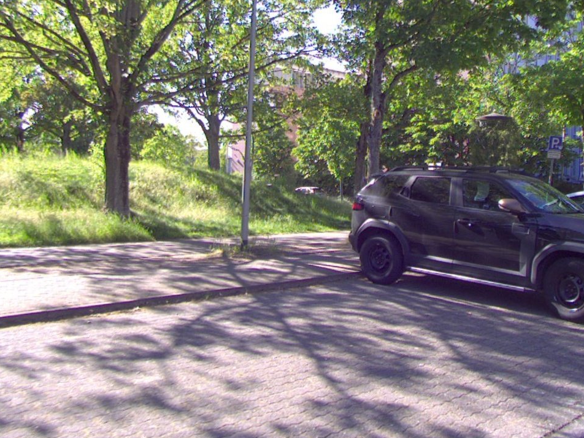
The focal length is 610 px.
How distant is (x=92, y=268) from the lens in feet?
27.8

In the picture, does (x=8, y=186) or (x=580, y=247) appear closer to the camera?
(x=580, y=247)

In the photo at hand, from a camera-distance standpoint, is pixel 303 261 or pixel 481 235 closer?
pixel 481 235

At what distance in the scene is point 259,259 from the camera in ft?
32.4

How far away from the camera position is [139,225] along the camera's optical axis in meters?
13.7

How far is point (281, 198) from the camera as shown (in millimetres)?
21258

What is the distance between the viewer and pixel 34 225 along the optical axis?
12128mm

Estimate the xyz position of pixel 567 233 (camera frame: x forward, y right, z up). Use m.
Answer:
(6.89, 3.07, -0.15)

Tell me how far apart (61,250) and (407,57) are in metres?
7.93

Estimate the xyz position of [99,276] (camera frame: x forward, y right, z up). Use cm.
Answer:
(779, -246, -71)

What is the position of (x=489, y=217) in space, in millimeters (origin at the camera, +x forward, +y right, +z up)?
(7551, 2422, 24)

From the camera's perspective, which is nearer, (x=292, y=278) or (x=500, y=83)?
(x=292, y=278)

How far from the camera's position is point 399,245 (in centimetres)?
846

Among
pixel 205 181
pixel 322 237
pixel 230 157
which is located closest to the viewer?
pixel 322 237

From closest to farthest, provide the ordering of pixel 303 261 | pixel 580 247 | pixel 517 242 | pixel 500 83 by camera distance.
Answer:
pixel 580 247 → pixel 517 242 → pixel 303 261 → pixel 500 83

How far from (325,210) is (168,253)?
11.1 metres

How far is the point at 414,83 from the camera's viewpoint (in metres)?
16.0

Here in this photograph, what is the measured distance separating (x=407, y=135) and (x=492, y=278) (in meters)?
43.1

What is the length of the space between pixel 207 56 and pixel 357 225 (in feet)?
33.1

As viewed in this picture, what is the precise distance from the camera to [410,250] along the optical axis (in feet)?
27.4

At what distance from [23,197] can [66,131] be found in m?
25.7

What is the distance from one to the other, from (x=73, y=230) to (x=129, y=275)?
4780mm

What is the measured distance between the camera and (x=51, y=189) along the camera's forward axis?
16.0 metres
